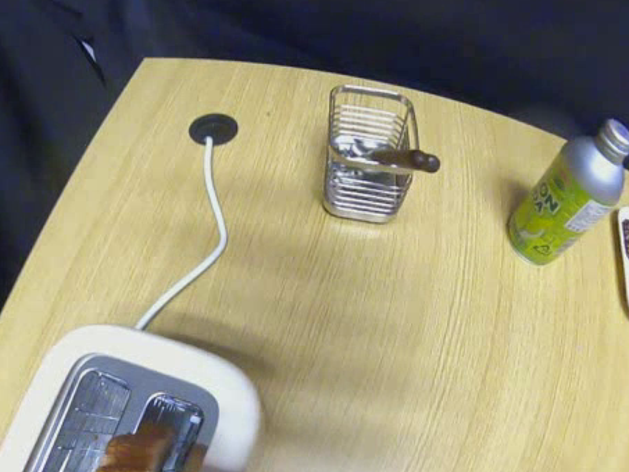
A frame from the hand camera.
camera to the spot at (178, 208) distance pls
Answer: roughly 45.6cm
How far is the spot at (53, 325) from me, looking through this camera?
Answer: roughly 37.9cm
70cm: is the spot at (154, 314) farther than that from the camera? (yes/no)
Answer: no
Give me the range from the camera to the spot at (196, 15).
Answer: roughly 71.4cm
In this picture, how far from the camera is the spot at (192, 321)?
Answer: roughly 38.9cm
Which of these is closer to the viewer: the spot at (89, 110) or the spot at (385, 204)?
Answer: the spot at (385, 204)
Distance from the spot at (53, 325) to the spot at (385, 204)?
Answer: roughly 34.6cm
